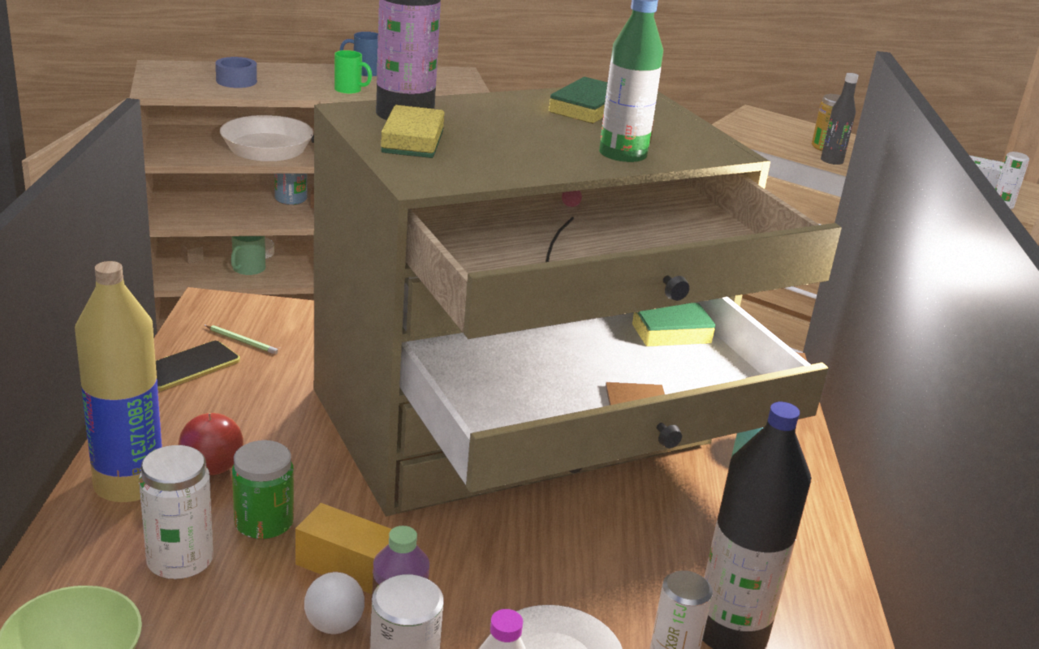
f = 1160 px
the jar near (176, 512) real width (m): 0.07
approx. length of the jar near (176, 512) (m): 0.16
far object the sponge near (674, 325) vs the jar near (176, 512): sponge
